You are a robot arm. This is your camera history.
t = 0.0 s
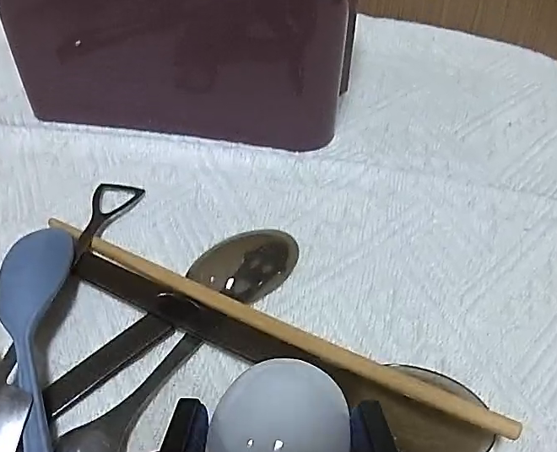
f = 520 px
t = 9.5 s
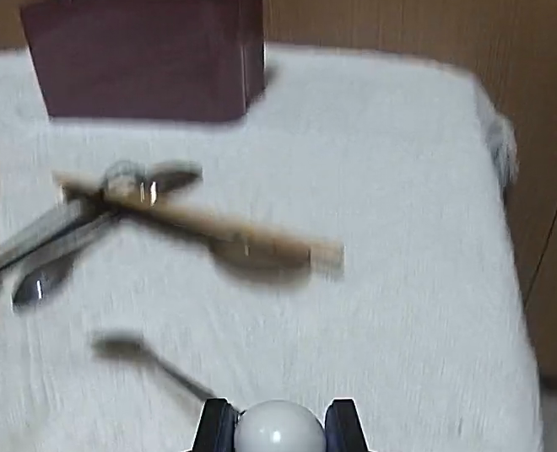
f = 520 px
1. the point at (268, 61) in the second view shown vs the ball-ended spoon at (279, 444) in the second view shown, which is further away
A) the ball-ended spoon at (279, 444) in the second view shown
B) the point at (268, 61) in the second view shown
B
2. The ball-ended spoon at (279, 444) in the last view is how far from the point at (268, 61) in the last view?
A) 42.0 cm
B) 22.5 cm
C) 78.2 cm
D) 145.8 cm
A
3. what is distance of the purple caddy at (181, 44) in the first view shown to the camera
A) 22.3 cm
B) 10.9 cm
A
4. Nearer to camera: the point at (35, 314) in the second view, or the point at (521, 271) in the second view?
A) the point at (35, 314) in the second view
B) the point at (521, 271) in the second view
A
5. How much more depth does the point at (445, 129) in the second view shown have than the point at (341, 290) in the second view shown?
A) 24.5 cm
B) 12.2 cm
B
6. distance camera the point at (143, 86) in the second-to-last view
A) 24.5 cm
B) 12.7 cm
A
